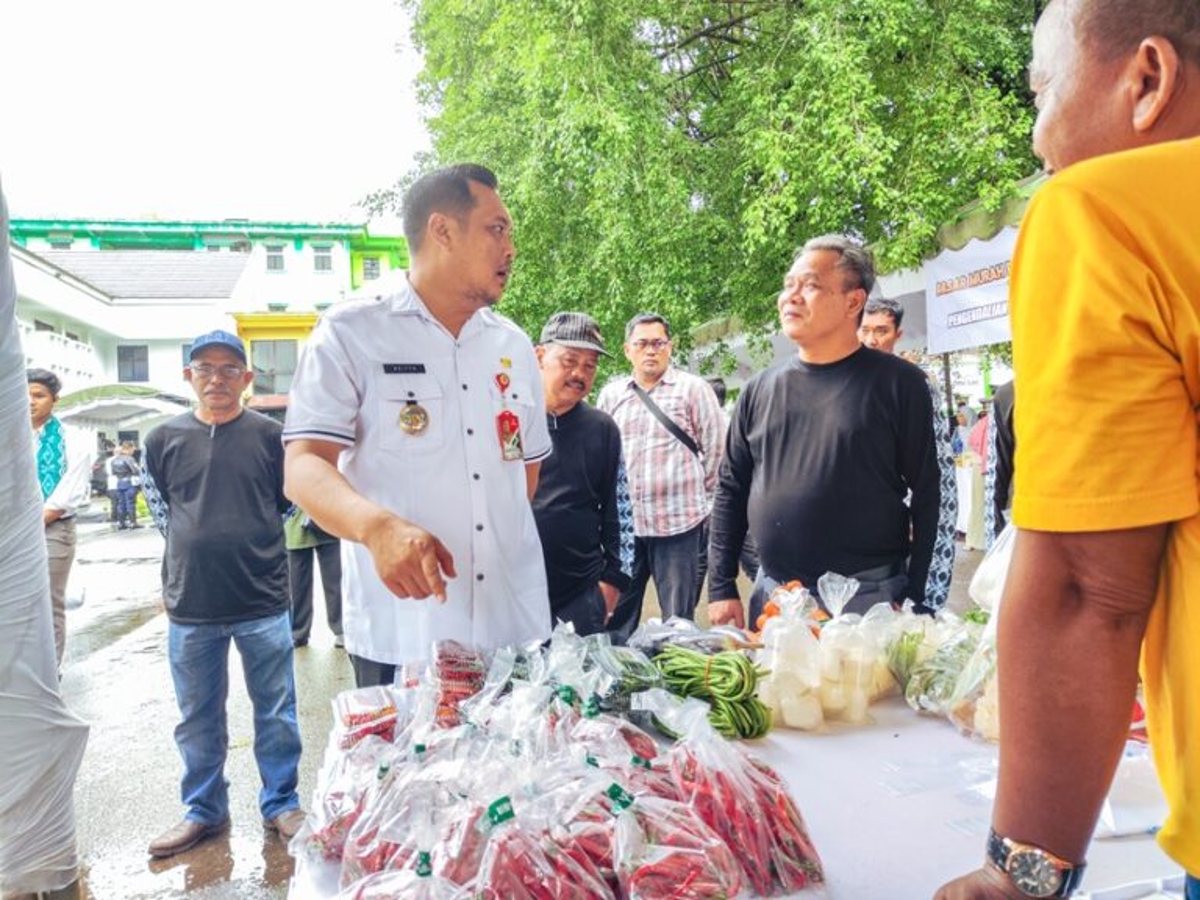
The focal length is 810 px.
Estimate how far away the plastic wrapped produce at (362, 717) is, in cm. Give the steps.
Edges: (334, 716), (398, 716)
Real size ≈ 12.6 cm
Size in pixels = 398 − 334 = 64 px
Depth = focal length × real size ÷ size in pixels = 810 × 12.6 ÷ 64 = 159.5 cm
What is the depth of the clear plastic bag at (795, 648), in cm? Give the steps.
Edges: (784, 588), (792, 730)
Real size ≈ 30.9 cm
Size in pixels = √((792 − 784)² + (730 − 588)²) = 142 px
Depth = focal length × real size ÷ size in pixels = 810 × 30.9 ÷ 142 = 176.3 cm
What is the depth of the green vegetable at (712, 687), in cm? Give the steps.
Edges: (666, 645), (770, 729)
Real size ≈ 28.1 cm
Size in pixels = √((770 − 666)² + (729 − 645)²) = 134 px
Depth = focal length × real size ÷ size in pixels = 810 × 28.1 ÷ 134 = 169.9 cm
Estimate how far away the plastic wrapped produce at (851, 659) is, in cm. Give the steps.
Edges: (855, 580), (856, 725)
Real size ≈ 32.3 cm
Size in pixels = √((856 − 855)² + (725 − 580)²) = 145 px
Depth = focal length × real size ÷ size in pixels = 810 × 32.3 ÷ 145 = 180.4 cm
